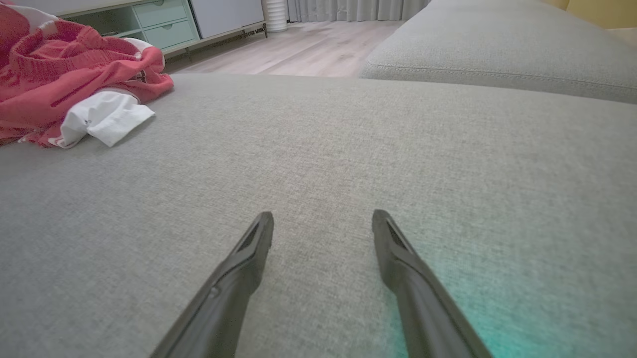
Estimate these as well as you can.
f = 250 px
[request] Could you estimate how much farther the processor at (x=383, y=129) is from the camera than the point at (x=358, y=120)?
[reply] can't see any processor
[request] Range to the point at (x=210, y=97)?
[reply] 0.272 m
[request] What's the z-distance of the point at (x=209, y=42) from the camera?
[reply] 2.392 m
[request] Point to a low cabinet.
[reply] (x=164, y=20)
